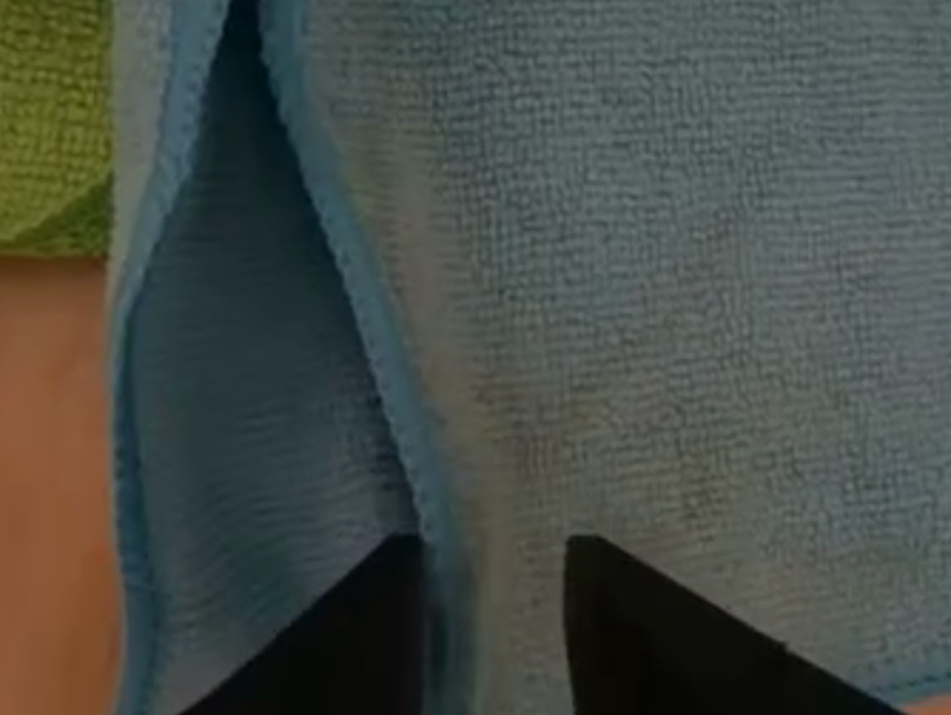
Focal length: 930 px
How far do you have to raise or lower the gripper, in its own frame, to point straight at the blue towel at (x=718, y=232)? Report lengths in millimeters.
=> up 36
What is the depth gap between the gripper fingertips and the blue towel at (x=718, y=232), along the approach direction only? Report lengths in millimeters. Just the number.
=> 38
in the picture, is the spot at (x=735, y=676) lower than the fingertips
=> yes
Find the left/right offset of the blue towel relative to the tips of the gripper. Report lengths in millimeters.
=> right 33
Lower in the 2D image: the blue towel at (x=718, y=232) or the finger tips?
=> the finger tips
